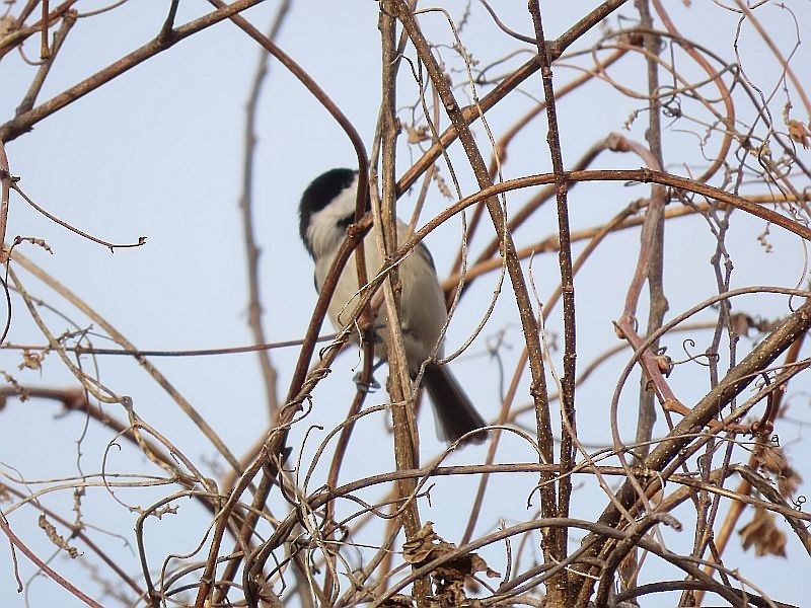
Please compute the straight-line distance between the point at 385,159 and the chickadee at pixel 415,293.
0.197 m
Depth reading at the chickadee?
0.521 m
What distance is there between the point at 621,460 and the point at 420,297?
0.233 m
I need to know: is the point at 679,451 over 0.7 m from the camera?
no
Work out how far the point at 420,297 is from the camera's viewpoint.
0.521 m
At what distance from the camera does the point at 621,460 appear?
0.293 m
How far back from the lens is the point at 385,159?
0.326 m
